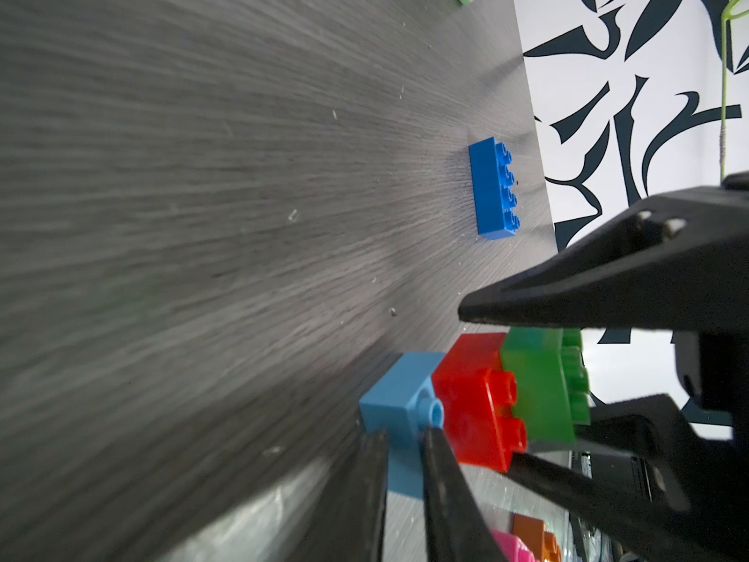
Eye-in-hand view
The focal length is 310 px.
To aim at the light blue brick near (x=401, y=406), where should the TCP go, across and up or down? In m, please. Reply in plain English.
Roughly 0.001 m to the right and 0.017 m up.
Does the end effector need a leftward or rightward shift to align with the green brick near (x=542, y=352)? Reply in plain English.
Right, I think.
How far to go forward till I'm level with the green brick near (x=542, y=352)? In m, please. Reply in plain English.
0.011 m in the pointing direction.
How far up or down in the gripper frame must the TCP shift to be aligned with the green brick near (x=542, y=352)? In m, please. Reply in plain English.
0.026 m up relative to the gripper axis.
